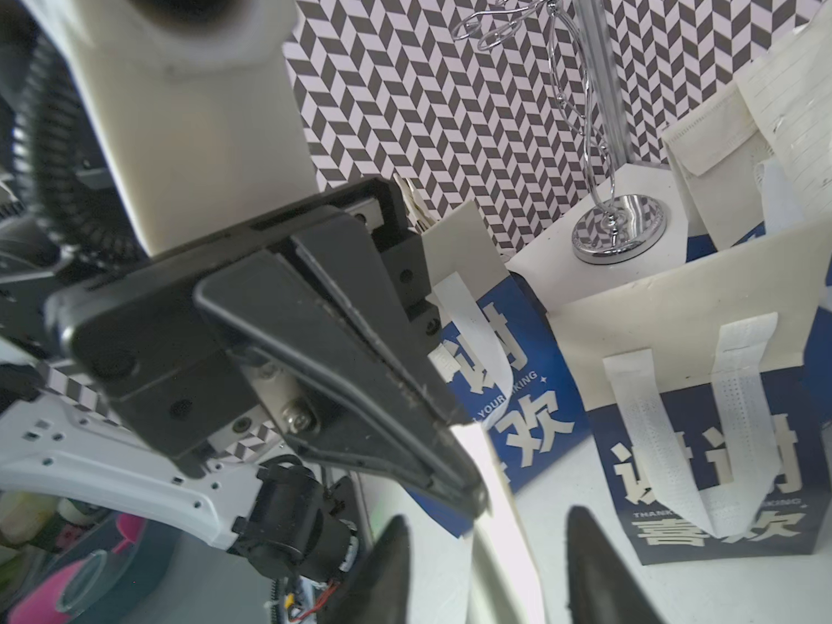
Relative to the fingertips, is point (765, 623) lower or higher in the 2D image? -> Lower.
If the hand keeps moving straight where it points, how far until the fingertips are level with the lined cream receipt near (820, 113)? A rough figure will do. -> 0.20 m.
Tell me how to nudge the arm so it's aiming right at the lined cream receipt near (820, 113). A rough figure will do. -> Right 0.22 m, then up 0.09 m.
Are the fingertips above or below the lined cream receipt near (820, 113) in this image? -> Below.
